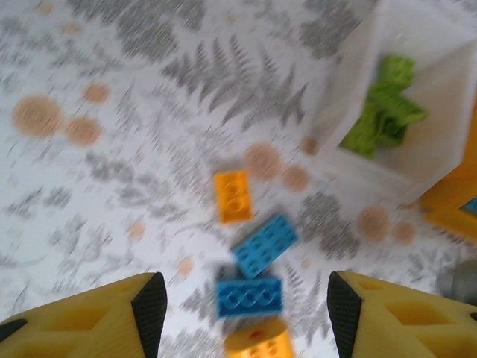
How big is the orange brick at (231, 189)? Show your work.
Physical size ≈ 4.8 cm
Endpoints: (229, 171), (236, 222)
Size in the image = √((236 - 229)² + (222 - 171)²) = 51 px
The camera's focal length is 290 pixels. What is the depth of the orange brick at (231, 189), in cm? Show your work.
Distance = focal length × physical size / size in the image = 290 × 4.8 / 51 = 27.3 cm
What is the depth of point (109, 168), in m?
0.27
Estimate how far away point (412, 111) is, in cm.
30.2
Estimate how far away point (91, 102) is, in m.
0.28
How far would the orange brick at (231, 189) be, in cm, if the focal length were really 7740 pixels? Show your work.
Distance = focal length × physical size / size in the image = 7740 × 4.8 / 51 = 728.5 cm
